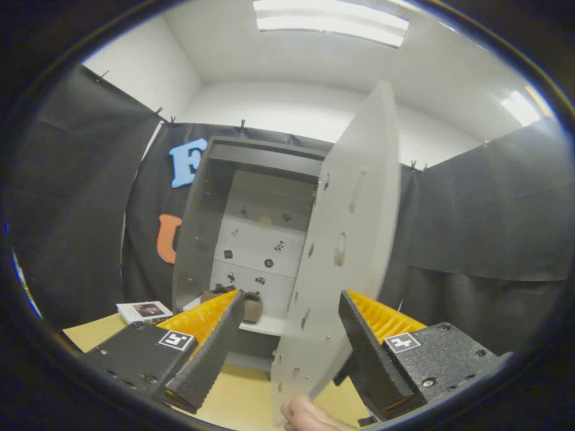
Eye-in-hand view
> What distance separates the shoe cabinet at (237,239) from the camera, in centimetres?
About 79.5 centimetres.
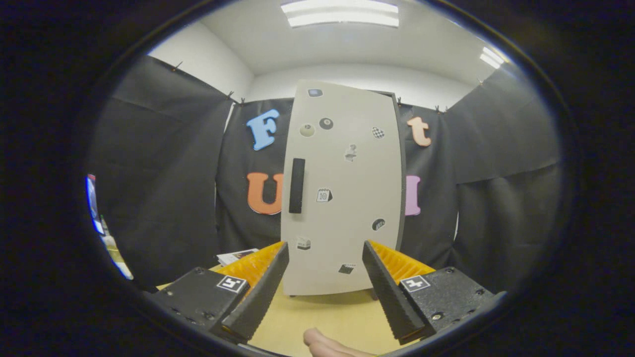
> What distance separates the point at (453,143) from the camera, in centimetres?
About 87.0 centimetres.
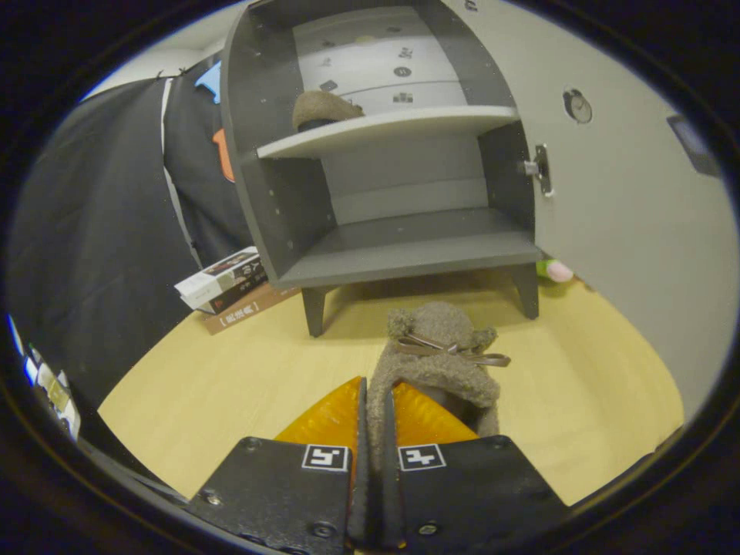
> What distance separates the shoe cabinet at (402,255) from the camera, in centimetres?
About 31.1 centimetres.
